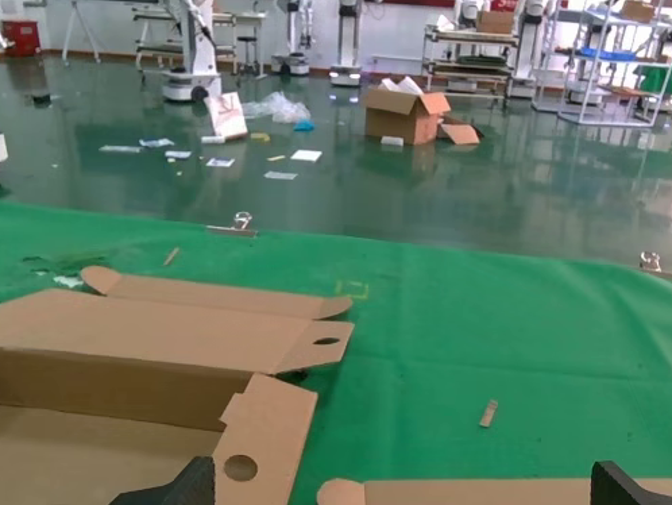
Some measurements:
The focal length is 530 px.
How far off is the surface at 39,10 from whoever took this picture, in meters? 5.84 m
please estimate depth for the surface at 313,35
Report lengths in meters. 5.76 m
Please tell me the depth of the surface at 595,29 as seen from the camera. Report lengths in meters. 4.58 m
